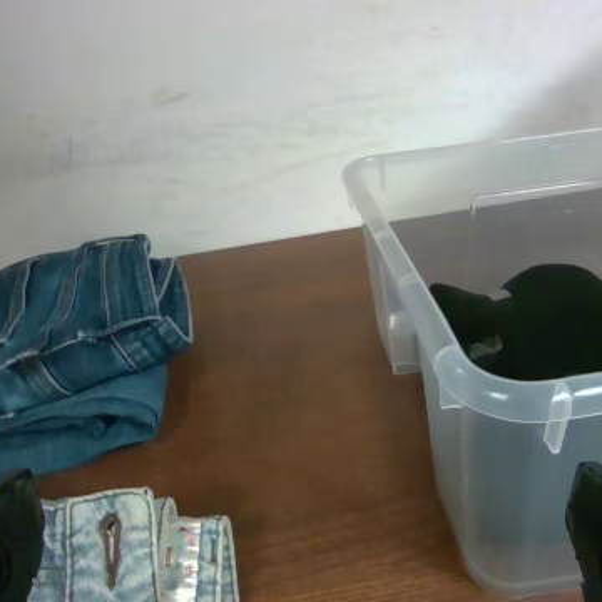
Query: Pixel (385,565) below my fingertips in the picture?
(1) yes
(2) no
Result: (1) yes
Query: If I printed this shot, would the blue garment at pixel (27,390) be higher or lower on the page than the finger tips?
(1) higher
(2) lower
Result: (1) higher
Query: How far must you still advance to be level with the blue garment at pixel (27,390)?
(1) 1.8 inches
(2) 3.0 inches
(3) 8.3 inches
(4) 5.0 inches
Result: (3) 8.3 inches
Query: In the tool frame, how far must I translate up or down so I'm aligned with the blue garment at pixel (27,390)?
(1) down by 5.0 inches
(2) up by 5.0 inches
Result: (1) down by 5.0 inches
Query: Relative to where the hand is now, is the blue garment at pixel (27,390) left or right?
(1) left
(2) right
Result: (1) left
